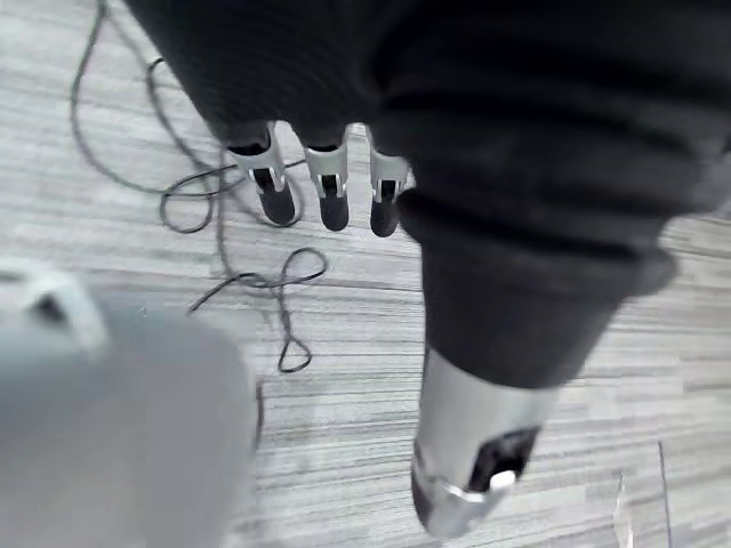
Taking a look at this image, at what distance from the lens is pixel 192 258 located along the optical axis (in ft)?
1.719

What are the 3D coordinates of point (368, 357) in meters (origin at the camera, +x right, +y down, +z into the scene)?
(-0.009, 0.122, 0.584)

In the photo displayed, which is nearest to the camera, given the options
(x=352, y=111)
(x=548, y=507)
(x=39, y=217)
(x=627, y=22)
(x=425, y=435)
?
(x=627, y=22)

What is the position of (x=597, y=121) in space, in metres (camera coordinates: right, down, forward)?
(0.027, -0.020, 0.041)

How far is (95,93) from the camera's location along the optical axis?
520 mm

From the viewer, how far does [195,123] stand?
21.96 inches

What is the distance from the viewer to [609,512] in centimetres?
69.5

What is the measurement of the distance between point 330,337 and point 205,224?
10.44 inches

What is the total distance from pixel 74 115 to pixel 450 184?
2.240ft

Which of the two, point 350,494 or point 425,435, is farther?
point 350,494

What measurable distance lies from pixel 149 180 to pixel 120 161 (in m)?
0.046

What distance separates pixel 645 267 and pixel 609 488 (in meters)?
0.892

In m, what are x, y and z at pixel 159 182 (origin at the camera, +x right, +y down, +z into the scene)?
(-0.326, -0.158, 0.526)

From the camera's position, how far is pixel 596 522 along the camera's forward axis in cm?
68.1

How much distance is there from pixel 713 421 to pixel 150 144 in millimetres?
1332

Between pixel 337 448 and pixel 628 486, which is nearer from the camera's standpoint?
pixel 337 448

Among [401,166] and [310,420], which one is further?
[310,420]

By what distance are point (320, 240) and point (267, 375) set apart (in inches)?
9.23

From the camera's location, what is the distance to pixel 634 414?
755 millimetres

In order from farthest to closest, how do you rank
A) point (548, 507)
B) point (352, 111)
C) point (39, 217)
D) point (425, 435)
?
point (548, 507)
point (39, 217)
point (425, 435)
point (352, 111)

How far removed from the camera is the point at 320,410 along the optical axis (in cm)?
54.6

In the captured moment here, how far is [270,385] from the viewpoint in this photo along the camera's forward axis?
0.529 m

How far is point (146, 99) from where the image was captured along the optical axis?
54.1 centimetres
